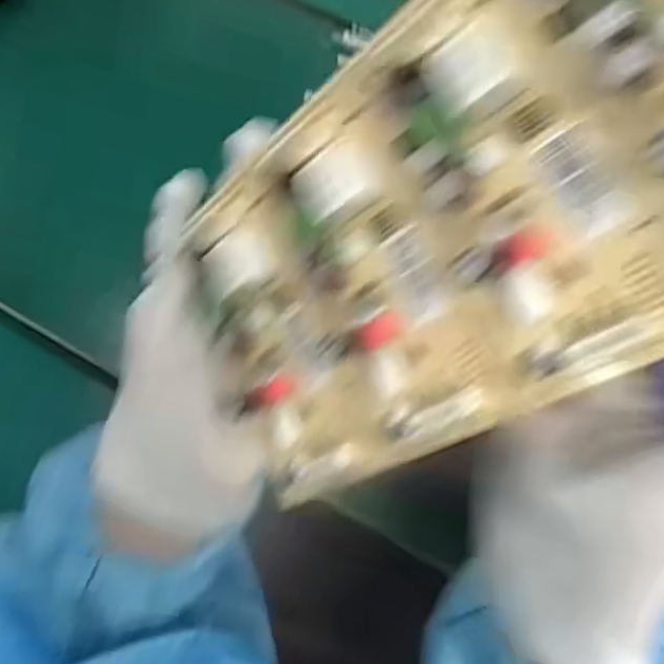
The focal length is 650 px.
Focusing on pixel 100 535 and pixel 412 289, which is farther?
pixel 100 535

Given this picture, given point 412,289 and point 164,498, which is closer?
point 412,289

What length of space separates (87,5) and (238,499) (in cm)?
51.7

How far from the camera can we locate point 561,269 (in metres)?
0.176

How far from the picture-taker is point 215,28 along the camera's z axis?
0.653m

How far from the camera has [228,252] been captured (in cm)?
24.2

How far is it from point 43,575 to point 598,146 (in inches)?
10.34

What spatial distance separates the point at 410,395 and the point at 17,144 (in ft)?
1.828

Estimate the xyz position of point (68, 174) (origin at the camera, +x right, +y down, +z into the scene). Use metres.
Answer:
(-0.268, -0.162, 0.655)

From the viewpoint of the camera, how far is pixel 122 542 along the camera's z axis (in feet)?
0.881

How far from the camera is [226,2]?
642mm

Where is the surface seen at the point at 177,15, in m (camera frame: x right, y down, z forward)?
(-0.154, -0.316, 0.628)

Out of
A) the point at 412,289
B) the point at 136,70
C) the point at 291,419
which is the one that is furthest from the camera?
the point at 136,70

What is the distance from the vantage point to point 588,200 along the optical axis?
17.0 centimetres

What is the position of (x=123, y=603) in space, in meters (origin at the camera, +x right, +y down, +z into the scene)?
(-0.083, 0.107, 0.269)

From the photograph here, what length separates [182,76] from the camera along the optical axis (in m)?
0.665

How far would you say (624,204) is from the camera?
0.164 meters

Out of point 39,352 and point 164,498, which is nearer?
point 164,498

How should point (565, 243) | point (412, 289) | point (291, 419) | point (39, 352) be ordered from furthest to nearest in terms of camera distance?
point (39, 352) > point (291, 419) > point (412, 289) > point (565, 243)

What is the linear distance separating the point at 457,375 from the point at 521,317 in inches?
1.14

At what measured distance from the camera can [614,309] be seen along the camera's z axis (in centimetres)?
17.0

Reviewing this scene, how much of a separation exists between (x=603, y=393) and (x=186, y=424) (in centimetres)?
15.4

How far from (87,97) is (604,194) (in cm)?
58.7
